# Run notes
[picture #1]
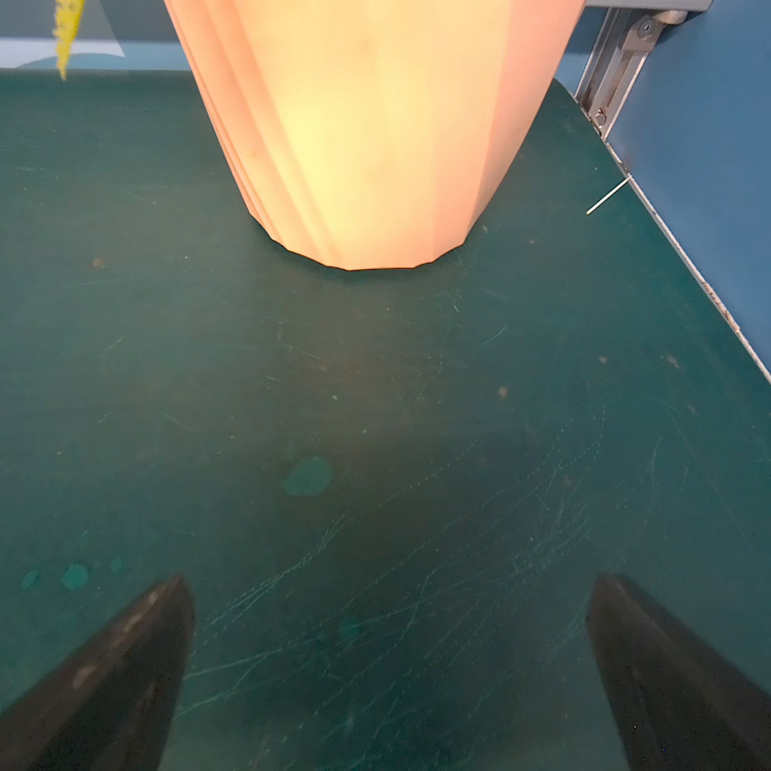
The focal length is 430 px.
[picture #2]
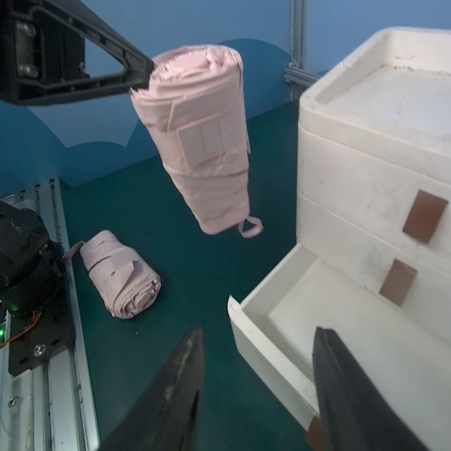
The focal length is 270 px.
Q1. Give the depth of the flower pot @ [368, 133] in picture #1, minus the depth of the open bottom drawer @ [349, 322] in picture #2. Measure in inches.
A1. -7.1

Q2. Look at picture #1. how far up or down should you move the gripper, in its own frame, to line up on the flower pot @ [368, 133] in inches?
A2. 3.5 up

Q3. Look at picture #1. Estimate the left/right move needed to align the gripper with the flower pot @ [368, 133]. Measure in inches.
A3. 0.3 left

